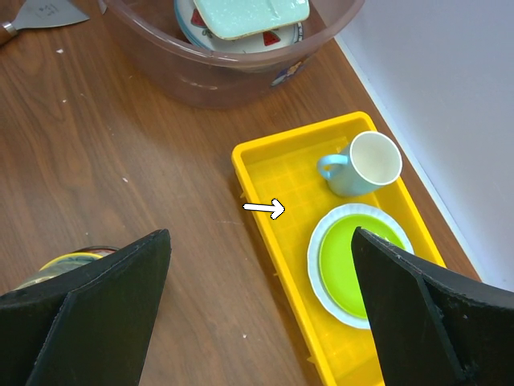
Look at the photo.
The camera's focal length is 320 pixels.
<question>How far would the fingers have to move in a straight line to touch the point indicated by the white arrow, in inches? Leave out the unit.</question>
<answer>13.7</answer>
